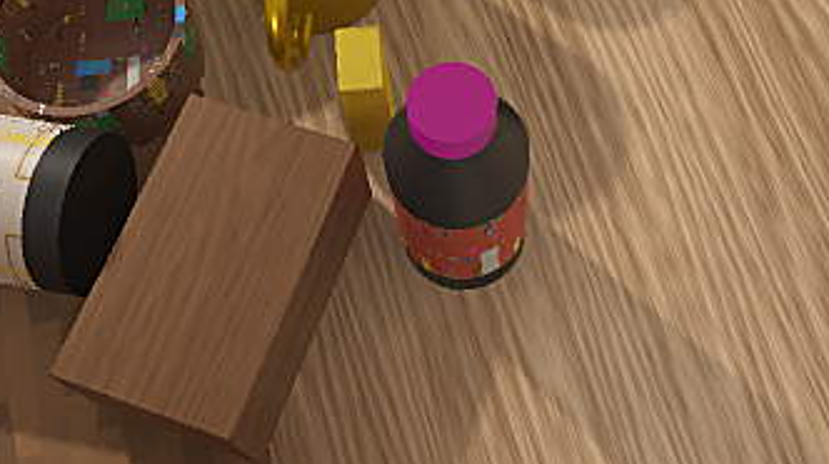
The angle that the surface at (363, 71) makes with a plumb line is 90°.
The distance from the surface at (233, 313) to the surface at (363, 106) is 10.1 cm.
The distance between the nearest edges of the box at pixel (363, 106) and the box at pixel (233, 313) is 1.6 cm.
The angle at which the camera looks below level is 68°.
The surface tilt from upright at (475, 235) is 0°.
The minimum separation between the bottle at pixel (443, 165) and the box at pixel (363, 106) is 2.3 cm.
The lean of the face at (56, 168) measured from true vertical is 82°.
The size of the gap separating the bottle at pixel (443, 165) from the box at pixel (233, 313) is 1.7 cm.
